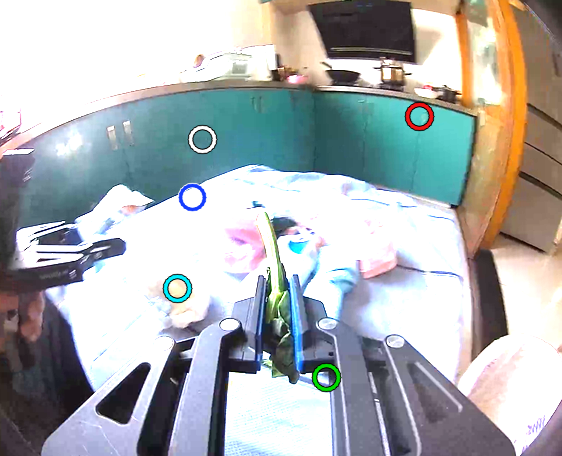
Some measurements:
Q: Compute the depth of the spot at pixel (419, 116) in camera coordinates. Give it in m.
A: 1.187
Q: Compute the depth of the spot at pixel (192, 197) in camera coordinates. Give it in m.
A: 0.441
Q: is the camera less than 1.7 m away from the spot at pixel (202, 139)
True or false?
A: True.
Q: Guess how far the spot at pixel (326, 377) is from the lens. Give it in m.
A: 0.144
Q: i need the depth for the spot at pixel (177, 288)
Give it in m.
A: 0.187
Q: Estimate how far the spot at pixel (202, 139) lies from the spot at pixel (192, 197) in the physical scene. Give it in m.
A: 0.537
